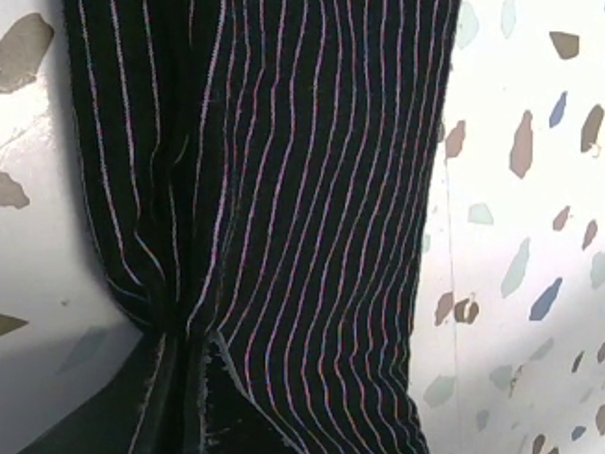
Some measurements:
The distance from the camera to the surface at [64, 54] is 0.117 meters.
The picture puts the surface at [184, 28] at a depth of 0.127 meters.
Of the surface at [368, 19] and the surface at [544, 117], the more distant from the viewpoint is the surface at [544, 117].
